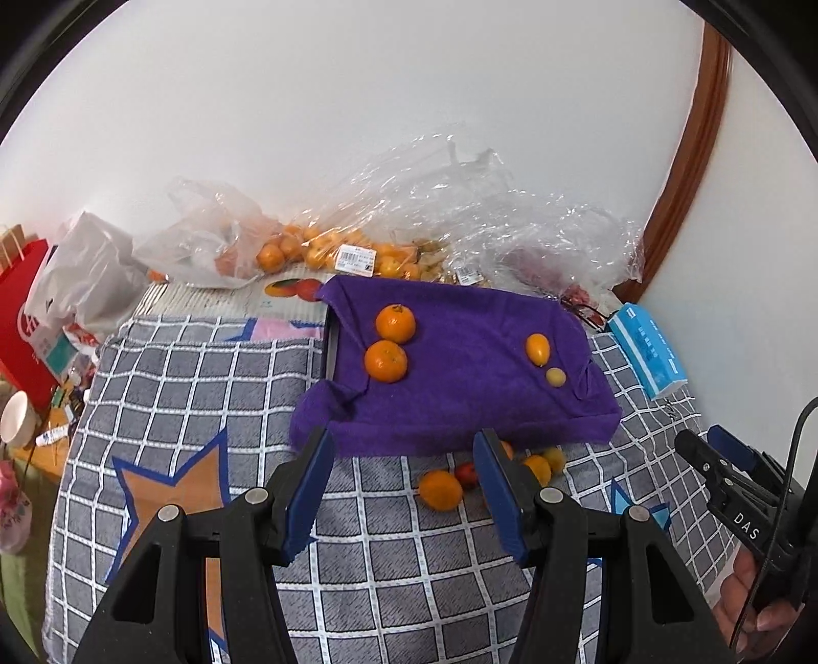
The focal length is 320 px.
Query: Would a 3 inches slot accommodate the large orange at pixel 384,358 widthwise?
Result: yep
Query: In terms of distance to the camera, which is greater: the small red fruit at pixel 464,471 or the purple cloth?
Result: purple cloth
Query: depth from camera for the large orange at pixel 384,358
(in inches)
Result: 11.5
